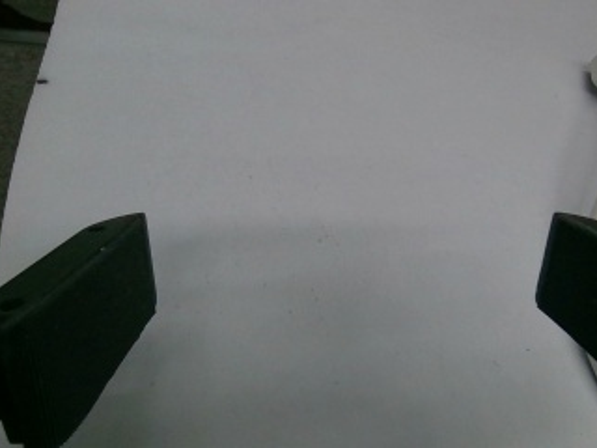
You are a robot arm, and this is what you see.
For the spot at (x=226, y=193) and the spot at (x=262, y=357), which is farther from the camera?
A: the spot at (x=262, y=357)
B: the spot at (x=226, y=193)
B
Tell which is farther away: the spot at (x=527, y=292) or the spot at (x=392, y=165).
A: the spot at (x=392, y=165)
B: the spot at (x=527, y=292)
A
I want to know how far the spot at (x=394, y=243) is from the camera.
A: 143mm
B: 75mm
C: 271mm
A
Estimate the camera's range to the spot at (x=305, y=75).
A: 107mm
B: 184mm
C: 62mm
B
Distance of the spot at (x=228, y=368) from the lens?
A: 110mm
B: 845mm
C: 217mm
D: 428mm
A
Please estimate how far the spot at (x=392, y=165) lies from the spot at (x=262, y=357).
A: 53mm
B: 93mm
B
